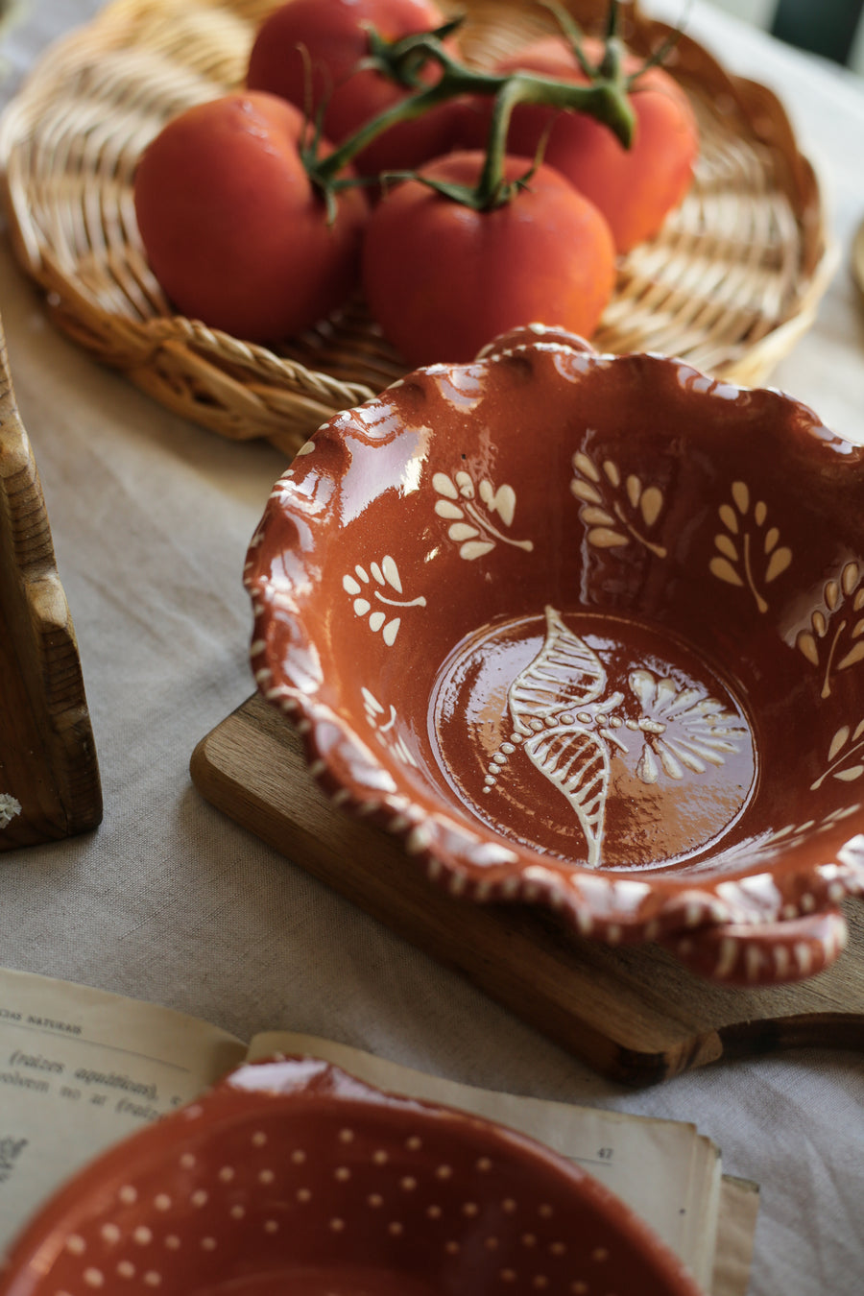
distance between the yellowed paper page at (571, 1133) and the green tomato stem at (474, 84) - 0.33 m
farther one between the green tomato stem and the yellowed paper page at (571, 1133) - The green tomato stem
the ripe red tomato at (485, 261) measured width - 0.08 m
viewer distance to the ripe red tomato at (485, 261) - 0.52 m
